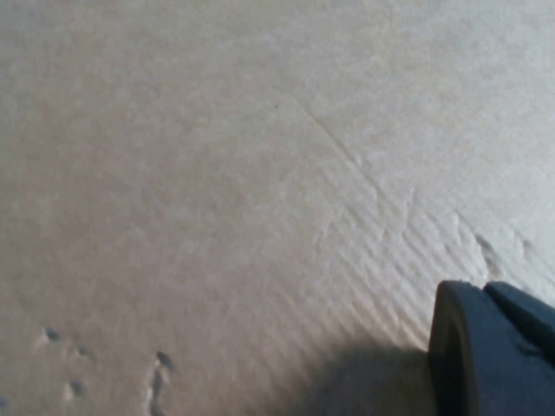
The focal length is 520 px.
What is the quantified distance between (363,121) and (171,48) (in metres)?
0.06

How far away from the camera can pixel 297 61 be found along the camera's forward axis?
0.512 feet

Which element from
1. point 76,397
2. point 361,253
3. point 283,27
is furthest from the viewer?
point 283,27

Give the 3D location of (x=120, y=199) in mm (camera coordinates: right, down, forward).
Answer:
(-35, -4, 120)

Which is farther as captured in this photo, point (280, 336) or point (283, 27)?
point (283, 27)

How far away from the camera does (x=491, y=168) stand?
152mm

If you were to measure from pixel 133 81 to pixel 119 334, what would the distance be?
6.8cm

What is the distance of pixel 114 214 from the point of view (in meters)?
0.12

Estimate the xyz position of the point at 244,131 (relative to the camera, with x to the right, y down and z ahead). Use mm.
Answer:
(-7, -22, 138)

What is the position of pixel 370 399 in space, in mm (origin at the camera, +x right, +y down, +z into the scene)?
(20, 38, 110)

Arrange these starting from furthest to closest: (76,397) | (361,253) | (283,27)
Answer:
(283,27), (361,253), (76,397)

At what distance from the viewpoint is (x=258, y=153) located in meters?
0.14

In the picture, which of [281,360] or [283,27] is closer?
[281,360]

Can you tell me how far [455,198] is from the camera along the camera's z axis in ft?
0.47

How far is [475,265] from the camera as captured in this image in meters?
0.13

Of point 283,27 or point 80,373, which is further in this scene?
point 283,27

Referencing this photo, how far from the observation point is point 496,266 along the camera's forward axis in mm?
135

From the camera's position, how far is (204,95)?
141 mm

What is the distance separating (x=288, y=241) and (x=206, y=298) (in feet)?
0.08

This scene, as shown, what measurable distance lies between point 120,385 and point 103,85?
7.6cm

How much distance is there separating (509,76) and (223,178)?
0.356 feet

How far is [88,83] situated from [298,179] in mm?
59

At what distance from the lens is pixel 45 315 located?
0.10m
